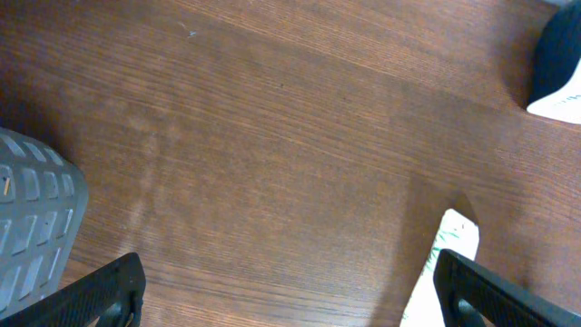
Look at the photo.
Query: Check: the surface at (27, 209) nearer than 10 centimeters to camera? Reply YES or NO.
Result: NO
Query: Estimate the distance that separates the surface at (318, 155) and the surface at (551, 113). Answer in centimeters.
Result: about 27.2 centimeters
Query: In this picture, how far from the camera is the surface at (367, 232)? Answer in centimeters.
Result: about 30.7 centimeters
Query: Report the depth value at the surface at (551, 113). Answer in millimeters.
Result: about 330 millimeters
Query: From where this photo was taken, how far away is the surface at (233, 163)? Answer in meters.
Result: about 0.296 meters
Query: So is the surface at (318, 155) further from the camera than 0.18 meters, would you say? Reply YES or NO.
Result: YES
